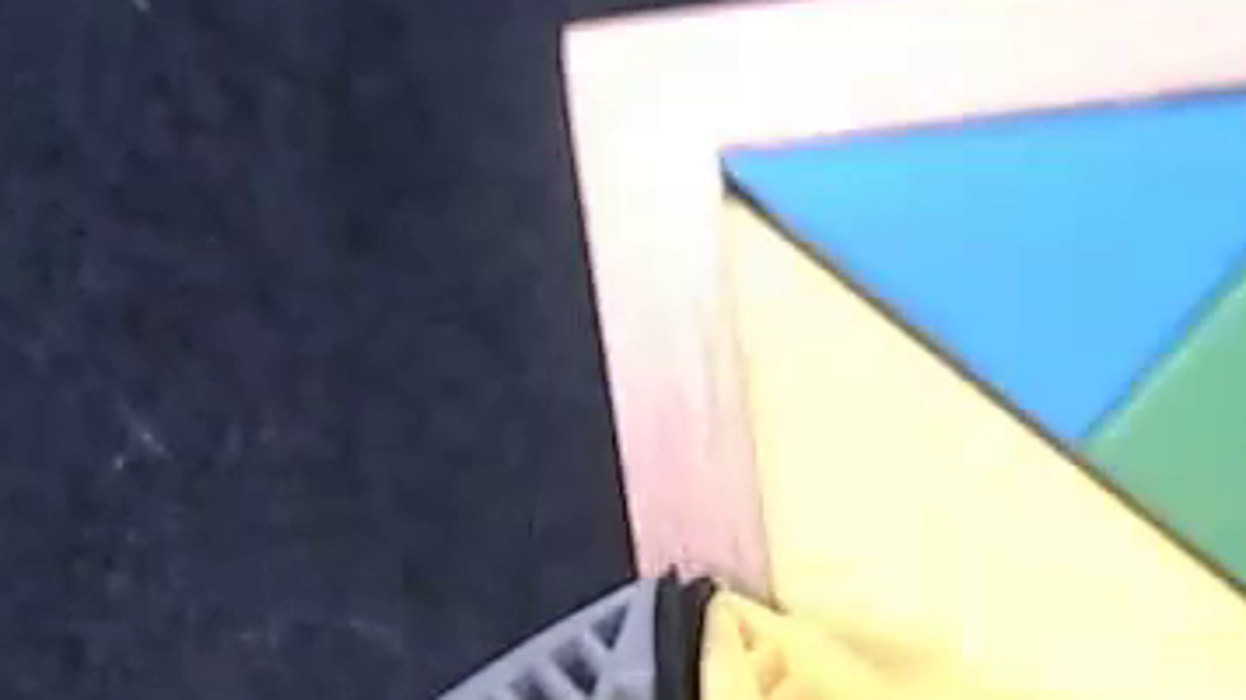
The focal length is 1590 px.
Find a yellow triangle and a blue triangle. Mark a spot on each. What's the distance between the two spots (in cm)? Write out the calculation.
Yellow triangle: pixel (929, 530), depth ≈ 11.9 cm
Blue triangle: pixel (1055, 243), depth ≈ 11.5 cm
Gap across the image ≈ 2.3 cm
Depth gap = 11.9 − 11.5 = 0.4 cm
Distance = √(gap across the image² + depth gap²) = √(2.3² + 0.4²) = 2.3 cm
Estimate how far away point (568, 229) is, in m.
0.121
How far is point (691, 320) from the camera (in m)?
0.120
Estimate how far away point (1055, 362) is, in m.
0.117
